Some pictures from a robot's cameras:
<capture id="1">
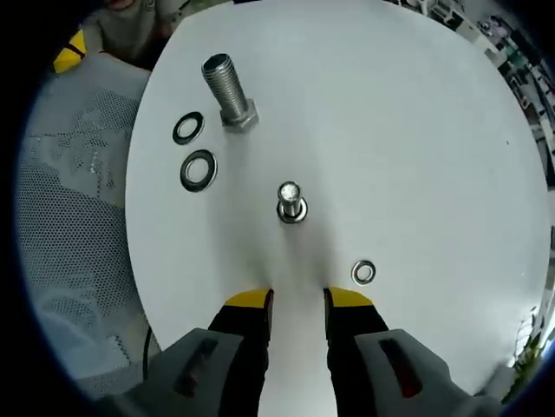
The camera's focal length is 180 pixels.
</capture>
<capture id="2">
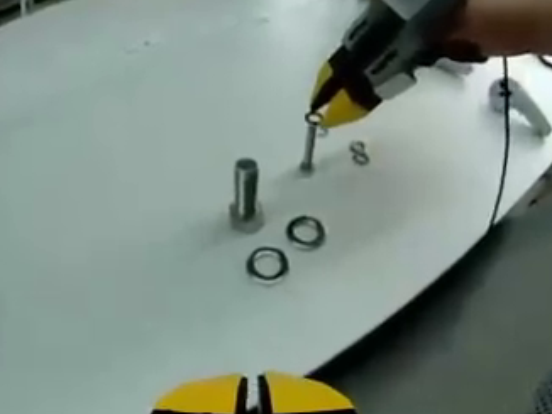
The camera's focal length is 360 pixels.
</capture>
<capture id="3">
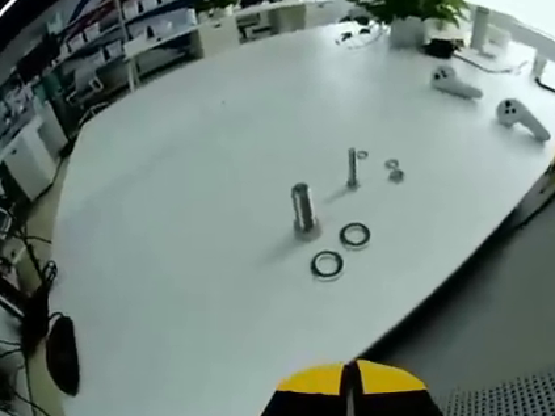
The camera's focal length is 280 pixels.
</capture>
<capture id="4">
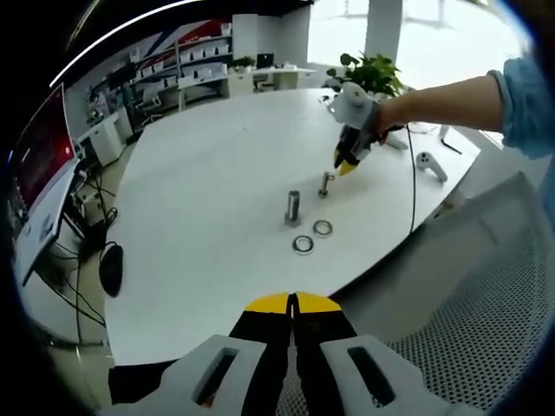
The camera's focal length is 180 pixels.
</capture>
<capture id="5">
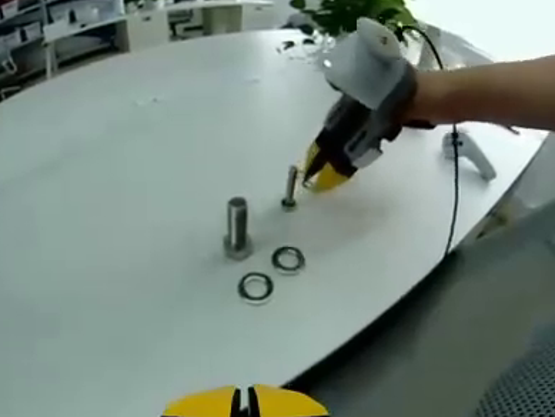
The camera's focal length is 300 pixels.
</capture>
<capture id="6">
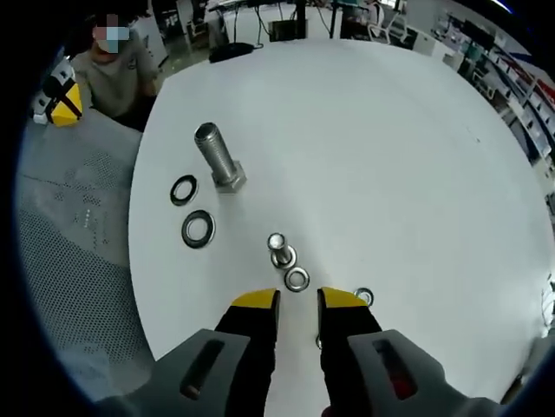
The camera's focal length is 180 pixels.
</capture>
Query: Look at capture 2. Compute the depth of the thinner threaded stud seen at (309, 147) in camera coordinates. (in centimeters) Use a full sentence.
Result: From the lens, the thinner threaded stud seen at (309, 147) is about 35.9 centimetres away.
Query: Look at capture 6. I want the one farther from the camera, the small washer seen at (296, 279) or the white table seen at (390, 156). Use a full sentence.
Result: Seen from the camera, of the small washer seen at (296, 279) and the white table seen at (390, 156) the further one is the white table.
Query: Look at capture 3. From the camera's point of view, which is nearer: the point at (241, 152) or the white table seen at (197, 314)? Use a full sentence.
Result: Checking the point at (241, 152) against the white table seen at (197, 314), the one with less depth is the white table seen at (197, 314).
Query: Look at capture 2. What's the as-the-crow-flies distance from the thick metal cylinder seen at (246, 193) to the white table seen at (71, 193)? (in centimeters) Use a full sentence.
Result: The Euclidean distance from the thick metal cylinder seen at (246, 193) to the white table seen at (71, 193) measures 20.1 centimetres.
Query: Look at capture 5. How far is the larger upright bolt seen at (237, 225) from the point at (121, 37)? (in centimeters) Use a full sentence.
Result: Measured in 3D, the distance from the larger upright bolt seen at (237, 225) to the point at (121, 37) is 371.5 centimetres.
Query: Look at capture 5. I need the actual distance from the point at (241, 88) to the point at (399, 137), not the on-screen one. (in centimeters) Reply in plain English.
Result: Straight-line distance, the point at (241, 88) to the point at (399, 137): 36.4 centimetres.
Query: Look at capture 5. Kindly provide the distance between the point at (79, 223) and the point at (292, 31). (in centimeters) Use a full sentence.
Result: The straight-line distance between the point at (79, 223) and the point at (292, 31) is 137.4 centimetres.
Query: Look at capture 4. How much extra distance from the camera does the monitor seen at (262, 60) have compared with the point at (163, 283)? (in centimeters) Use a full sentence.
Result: With the point at (163, 283) set to zero depth, the monitor seen at (262, 60) sits at 267.4 centimetres.
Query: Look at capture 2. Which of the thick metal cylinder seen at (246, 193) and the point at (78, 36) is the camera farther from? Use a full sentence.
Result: Of the thick metal cylinder seen at (246, 193) and the point at (78, 36), the more remote from the camera is the point at (78, 36).
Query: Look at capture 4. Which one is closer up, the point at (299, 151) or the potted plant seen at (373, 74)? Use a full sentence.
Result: Comparing the point at (299, 151) and the potted plant seen at (373, 74), the smaller distance from the camera belongs to the point at (299, 151).
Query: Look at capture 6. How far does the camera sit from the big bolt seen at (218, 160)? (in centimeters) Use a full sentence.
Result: Measured from the camera, the big bolt seen at (218, 160) is 12.9 centimetres away.
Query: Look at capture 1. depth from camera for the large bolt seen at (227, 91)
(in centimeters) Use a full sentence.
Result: The distance from the camera to the large bolt seen at (227, 91) is 9.4 centimetres.
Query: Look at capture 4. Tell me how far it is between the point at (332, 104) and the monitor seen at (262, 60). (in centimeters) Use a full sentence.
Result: The estimated distance from the monitor seen at (262, 60) to the point at (332, 104) is 403.3 centimetres.
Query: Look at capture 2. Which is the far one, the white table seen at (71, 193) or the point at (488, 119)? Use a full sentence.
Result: Comparing the white table seen at (71, 193) with the point at (488, 119), the object at greater depth is the point at (488, 119).
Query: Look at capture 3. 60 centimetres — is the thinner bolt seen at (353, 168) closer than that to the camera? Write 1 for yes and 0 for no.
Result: 1
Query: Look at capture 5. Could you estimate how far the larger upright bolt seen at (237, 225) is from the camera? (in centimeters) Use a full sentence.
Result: In camera coordinates, the larger upright bolt seen at (237, 225) has a depth of 29.3 centimetres.
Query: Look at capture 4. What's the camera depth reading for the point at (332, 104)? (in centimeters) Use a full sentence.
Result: The photo places the point at (332, 104) at a depth of 28.4 centimetres.
